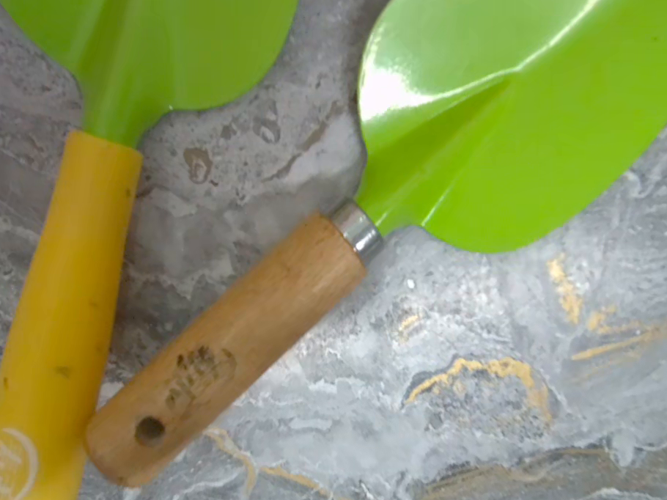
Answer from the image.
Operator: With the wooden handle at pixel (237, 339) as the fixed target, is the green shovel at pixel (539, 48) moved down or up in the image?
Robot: down
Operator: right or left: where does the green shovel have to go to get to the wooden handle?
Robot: left
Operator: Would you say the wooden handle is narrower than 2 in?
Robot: yes
